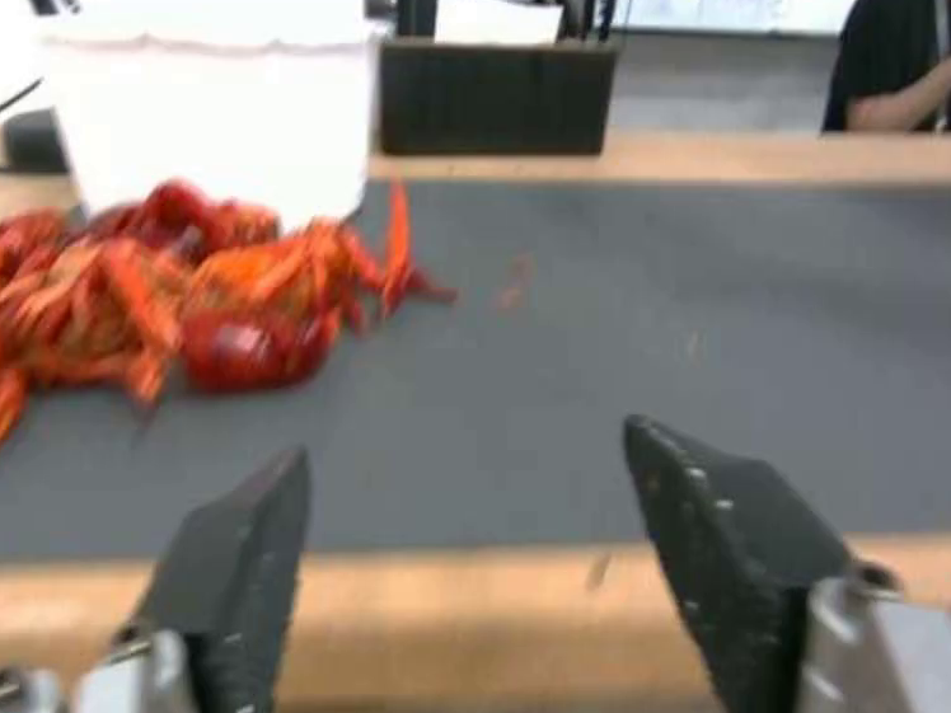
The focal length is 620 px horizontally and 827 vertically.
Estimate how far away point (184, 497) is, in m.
0.19
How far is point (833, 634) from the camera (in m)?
0.07
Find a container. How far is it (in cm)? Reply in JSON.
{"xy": [239, 109], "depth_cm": 32.6}
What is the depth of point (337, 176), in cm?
38.6
